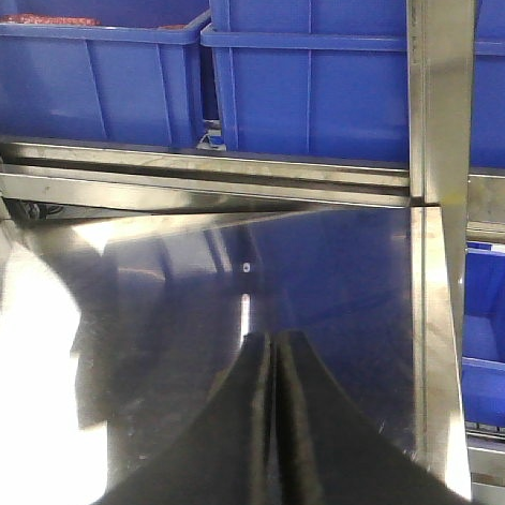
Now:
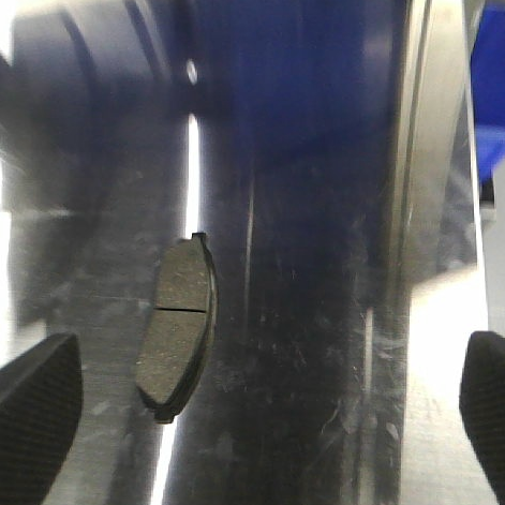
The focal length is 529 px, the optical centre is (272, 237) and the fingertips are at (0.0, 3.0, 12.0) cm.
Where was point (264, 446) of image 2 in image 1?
out of view
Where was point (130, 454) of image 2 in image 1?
out of view
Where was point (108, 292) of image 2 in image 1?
[169, 406]
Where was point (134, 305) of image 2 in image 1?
[191, 414]
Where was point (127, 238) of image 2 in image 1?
[186, 370]
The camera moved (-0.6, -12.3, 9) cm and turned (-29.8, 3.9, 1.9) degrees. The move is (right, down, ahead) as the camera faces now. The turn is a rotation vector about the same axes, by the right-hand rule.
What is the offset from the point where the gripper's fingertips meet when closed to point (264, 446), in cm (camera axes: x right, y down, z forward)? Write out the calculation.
In image 1: out of view, so can't triangulate
Depth ≈ 28.5 cm
Right of the camera = (x − centre x) × depth / focal length = (264 − 272) × 28.5 / 529 = -0.4 cm
Down from the camera = (y − centre y) × depth / focal length = (446 − 237) × 28.5 / 529 = 11.3 cm
From the fingertips = (right, down, depth) − fingertips = (-0.4, 11.3, 28.5) − (0.0, 3.0, 12.0) = (-0.4, 8.3, 16.5) cm
Is that point where the fingertips would close? no
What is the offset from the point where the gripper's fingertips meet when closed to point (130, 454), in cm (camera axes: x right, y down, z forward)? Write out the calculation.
In image 1: out of view, so can't triangulate
Depth ≈ 29.1 cm
Right of the camera ≈ -7.7 cm
Down from the camera ≈ 11.8 cm
From the fingertips = (right, down, depth) − fingertips = (-7.7, 11.8, 29.1) − (0.0, 3.0, 12.0) = (-7.7, 8.8, 17.1) cm
Is that point where the fingertips would close? no
